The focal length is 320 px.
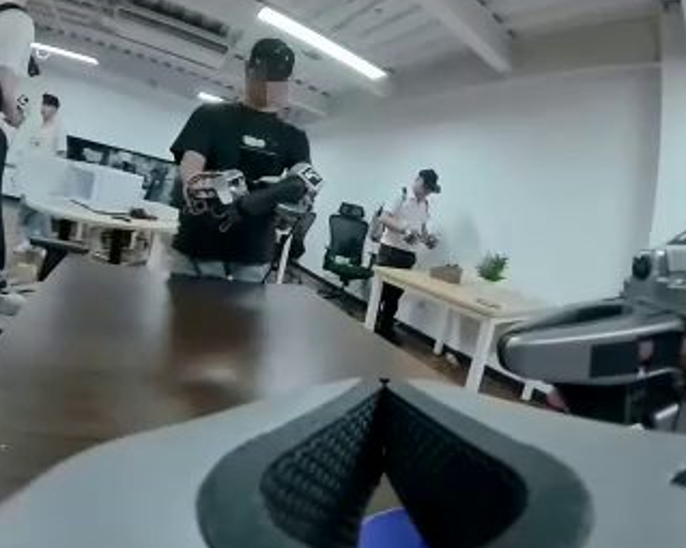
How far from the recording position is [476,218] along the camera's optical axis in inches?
104.19

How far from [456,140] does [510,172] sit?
69.8cm

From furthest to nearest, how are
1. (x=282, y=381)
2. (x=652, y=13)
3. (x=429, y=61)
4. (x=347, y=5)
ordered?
(x=429, y=61)
(x=347, y=5)
(x=652, y=13)
(x=282, y=381)

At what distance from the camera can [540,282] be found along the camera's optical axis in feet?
7.138

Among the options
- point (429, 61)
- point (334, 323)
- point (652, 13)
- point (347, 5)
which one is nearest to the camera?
point (334, 323)

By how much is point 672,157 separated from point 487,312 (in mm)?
1493

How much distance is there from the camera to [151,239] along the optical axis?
13.742 feet

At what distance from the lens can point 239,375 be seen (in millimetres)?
542

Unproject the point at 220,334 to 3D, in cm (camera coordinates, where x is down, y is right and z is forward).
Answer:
(12.9, -25.5, 67.1)

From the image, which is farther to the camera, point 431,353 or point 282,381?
point 431,353

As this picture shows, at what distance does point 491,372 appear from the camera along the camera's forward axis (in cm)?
245.0

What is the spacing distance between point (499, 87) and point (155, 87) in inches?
199.45

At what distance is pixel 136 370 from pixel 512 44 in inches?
130.35

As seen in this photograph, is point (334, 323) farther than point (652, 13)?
No

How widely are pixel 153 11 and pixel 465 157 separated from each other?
4.046 meters

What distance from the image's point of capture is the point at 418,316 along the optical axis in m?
3.187

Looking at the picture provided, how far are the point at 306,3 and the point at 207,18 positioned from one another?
142.7 cm

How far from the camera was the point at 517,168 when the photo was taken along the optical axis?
2308 millimetres

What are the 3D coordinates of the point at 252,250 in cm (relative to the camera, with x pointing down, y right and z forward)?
(-7.5, -30.5, 108.2)

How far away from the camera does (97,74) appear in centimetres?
385.3

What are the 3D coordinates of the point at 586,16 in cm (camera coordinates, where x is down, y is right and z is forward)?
(-193.0, 185.5, 157.5)

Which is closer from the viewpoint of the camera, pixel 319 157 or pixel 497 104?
pixel 497 104

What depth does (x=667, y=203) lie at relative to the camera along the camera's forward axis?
1.318 m
